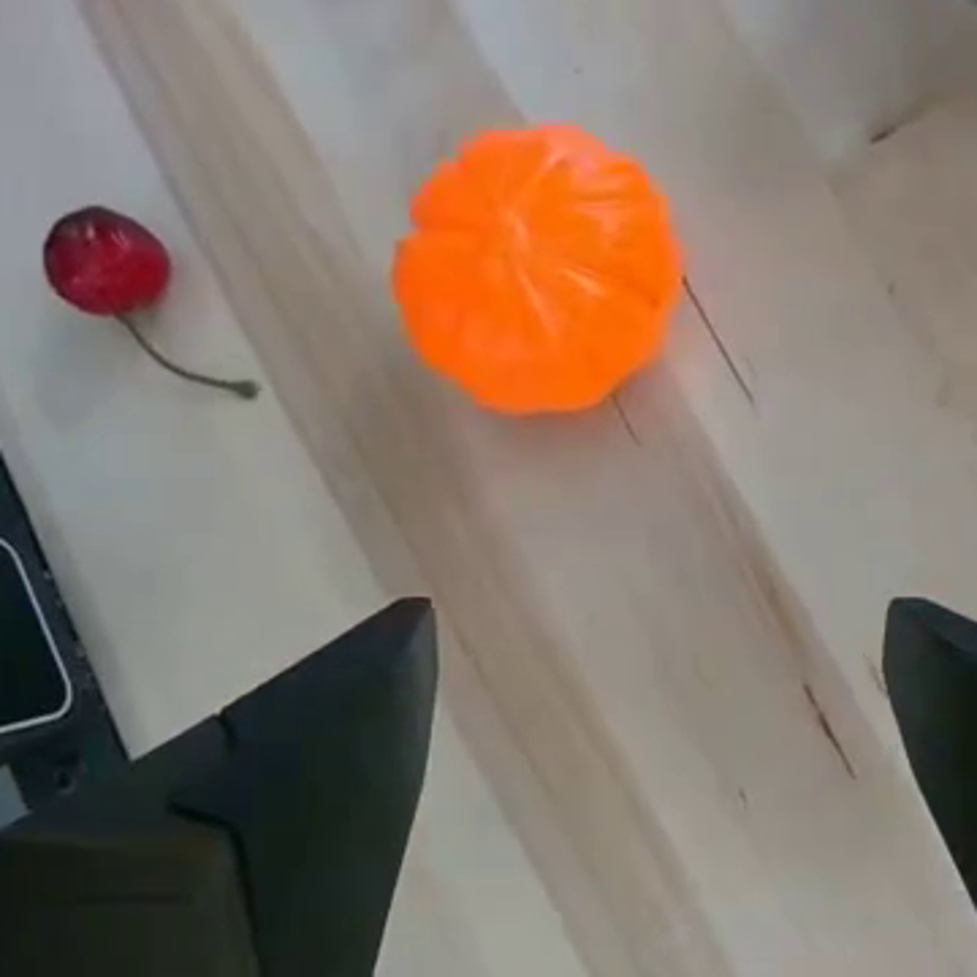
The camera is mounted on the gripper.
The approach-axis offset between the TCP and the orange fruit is 5 centimeters.
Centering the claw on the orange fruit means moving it 2 centimeters to the left and 4 centimeters up.
